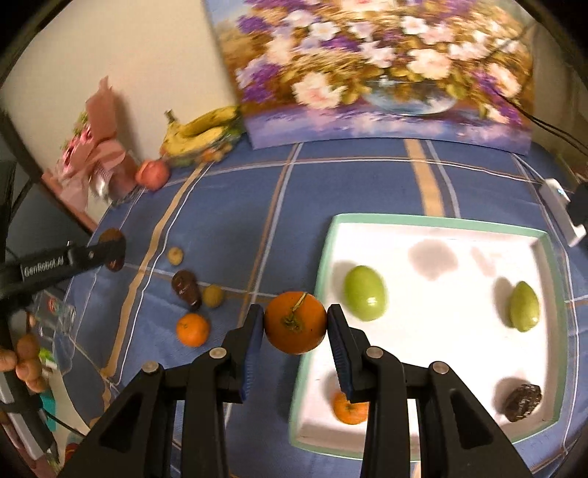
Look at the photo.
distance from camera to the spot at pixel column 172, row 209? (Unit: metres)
0.394 m.
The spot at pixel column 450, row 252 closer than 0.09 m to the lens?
No.
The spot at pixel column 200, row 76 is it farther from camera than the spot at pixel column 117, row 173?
No.
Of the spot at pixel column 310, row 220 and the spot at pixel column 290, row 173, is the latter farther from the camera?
Yes.
